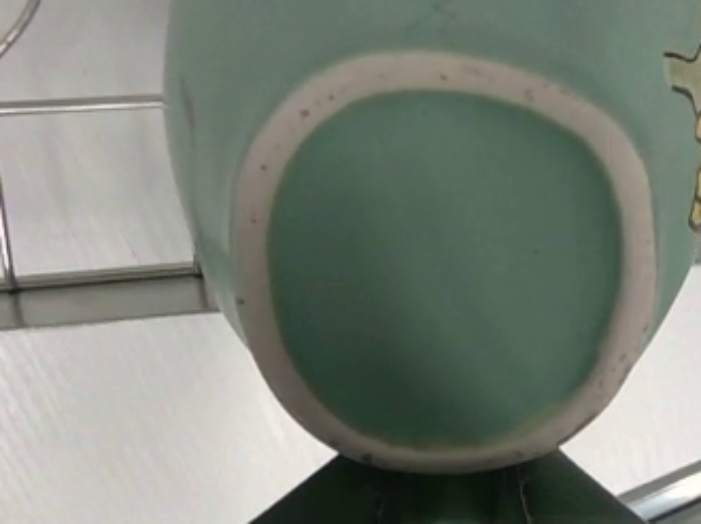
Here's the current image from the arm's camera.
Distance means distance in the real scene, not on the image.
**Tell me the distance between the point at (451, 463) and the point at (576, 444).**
approx 18 cm

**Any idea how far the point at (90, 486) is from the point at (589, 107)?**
roughly 21 cm

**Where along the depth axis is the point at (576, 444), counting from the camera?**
It's about 26 cm away.

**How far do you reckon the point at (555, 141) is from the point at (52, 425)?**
I get 20 cm.

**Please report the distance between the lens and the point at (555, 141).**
It's 7 cm away.

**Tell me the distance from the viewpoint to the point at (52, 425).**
Estimated at 24 cm.

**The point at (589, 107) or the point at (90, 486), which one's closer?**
The point at (589, 107), I think.

